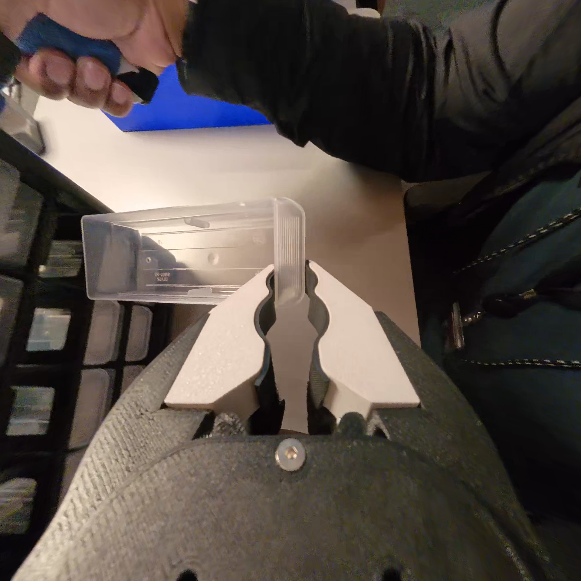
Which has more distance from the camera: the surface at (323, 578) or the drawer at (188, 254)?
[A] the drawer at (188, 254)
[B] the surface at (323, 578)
[A] the drawer at (188, 254)
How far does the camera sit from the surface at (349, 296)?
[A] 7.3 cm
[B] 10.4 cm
[B] 10.4 cm
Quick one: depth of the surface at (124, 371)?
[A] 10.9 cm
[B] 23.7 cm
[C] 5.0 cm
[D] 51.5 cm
[B] 23.7 cm
